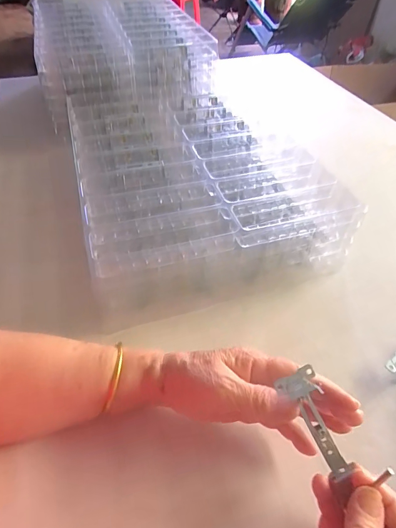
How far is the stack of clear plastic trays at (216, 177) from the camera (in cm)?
56.3
